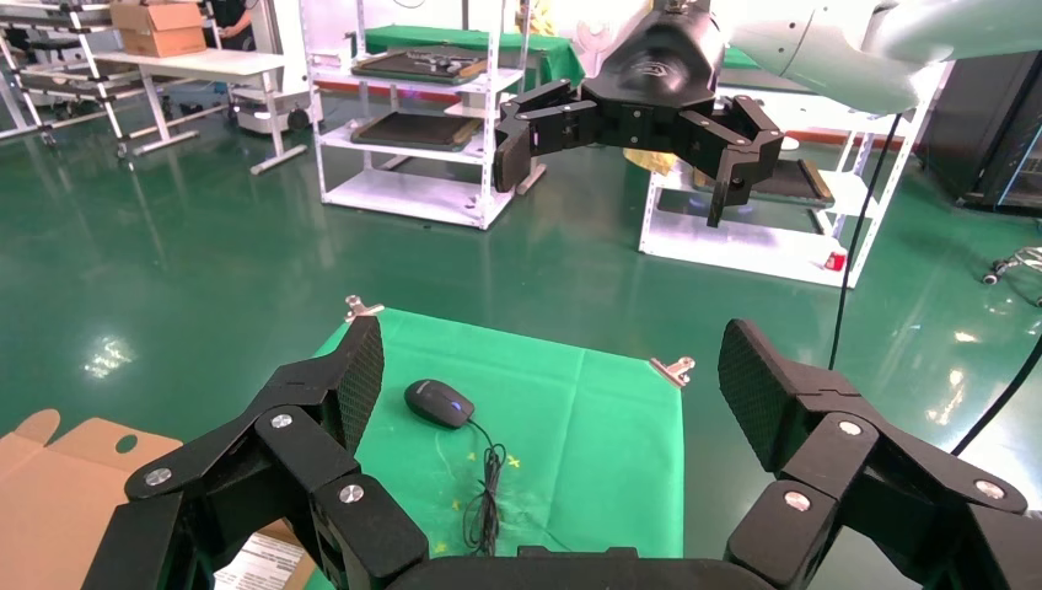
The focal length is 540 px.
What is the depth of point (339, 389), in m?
0.12
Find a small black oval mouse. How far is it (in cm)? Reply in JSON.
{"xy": [438, 403], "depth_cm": 73.6}
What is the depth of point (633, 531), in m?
0.63
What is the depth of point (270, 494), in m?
0.10
